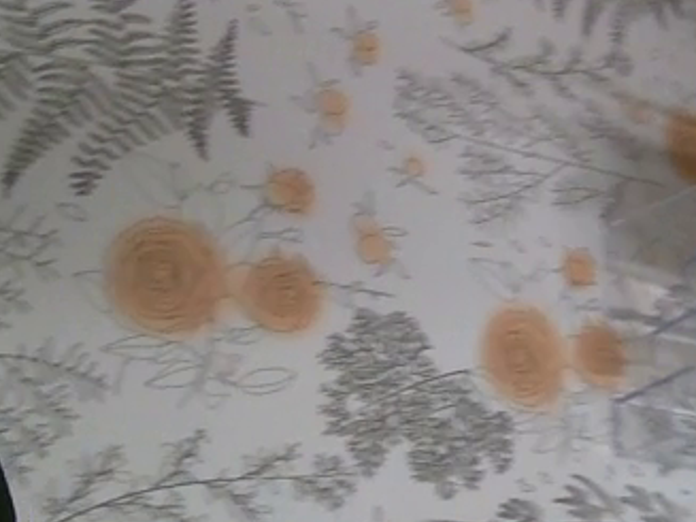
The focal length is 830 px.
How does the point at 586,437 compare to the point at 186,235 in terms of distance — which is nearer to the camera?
the point at 186,235

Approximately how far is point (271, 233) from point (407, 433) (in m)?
0.09

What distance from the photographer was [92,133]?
0.28m

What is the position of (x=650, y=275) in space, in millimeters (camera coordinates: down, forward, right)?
(7, 385, 142)

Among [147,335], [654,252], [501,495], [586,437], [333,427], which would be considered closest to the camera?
[147,335]

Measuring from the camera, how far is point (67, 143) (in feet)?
0.91

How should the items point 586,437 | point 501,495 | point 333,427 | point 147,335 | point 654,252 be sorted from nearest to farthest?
point 147,335 < point 333,427 < point 501,495 < point 586,437 < point 654,252

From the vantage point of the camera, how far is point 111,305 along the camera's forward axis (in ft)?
0.89

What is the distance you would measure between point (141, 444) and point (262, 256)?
7.5 cm

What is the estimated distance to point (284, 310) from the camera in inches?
11.67

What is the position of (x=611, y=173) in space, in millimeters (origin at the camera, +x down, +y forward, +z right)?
(-42, 393, 128)

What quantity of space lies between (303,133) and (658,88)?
218mm

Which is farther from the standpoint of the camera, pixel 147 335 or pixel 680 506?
pixel 680 506

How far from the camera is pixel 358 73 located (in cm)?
34.0

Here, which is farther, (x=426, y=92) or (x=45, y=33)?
(x=426, y=92)

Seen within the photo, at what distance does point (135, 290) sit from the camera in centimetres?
27.5

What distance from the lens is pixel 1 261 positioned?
25.9 cm

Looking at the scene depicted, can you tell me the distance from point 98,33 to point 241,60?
0.175ft

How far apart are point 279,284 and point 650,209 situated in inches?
7.89

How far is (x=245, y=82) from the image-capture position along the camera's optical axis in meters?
0.32

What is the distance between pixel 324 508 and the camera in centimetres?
28.4

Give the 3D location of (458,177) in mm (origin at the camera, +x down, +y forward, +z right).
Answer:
(-35, 348, 47)

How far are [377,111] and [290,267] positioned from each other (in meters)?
0.08
